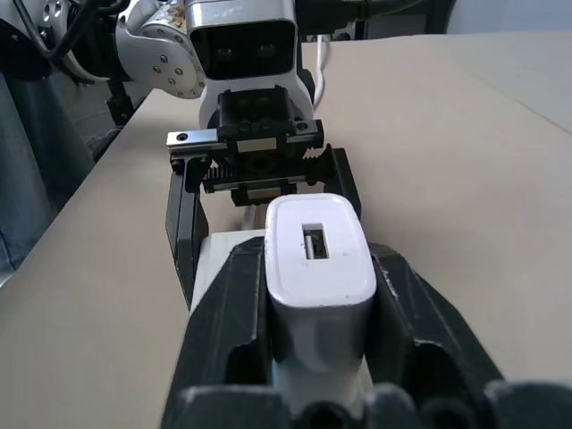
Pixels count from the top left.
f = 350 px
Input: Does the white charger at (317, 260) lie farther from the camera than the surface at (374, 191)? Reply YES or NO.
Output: NO.
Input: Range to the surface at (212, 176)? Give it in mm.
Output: Approximately 174 mm.
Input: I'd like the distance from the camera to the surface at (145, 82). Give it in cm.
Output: Approximately 26.2 cm.
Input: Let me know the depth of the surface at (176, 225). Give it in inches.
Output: Approximately 5.8 in.
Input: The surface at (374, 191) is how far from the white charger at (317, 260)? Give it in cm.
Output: Approximately 18.2 cm.
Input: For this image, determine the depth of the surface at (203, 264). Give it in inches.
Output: Approximately 5.3 in.
